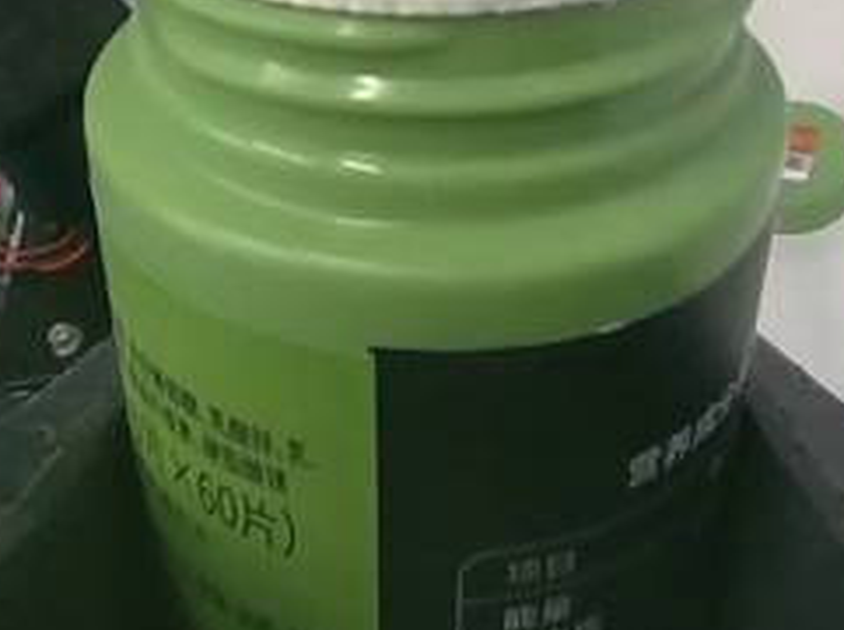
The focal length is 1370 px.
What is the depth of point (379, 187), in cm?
8.0
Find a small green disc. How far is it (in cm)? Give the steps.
Position in the image: (817, 162)
Endpoints: (813, 234), (829, 109)
Size in pixels = √((829 − 813)² + (234 − 109)²) = 126 px
Real size ≈ 4.8 cm
Depth = focal length × real size / size in pixels = 1370 × 4.8 / 126 = 52.2 cm
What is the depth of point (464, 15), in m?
0.07
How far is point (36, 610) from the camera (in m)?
0.09
